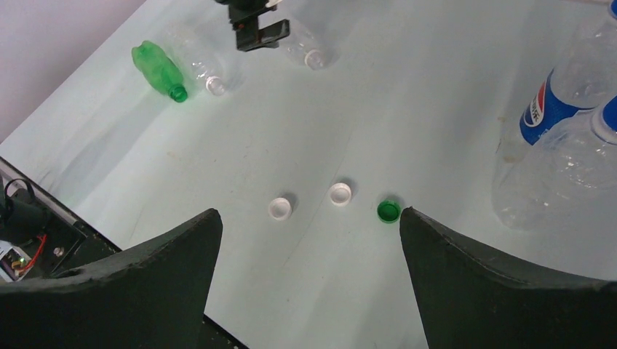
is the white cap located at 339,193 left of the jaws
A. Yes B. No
B.
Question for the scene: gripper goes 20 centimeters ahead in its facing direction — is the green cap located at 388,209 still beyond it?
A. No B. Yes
A.
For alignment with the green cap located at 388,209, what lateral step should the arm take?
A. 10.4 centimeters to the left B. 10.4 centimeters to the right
B.
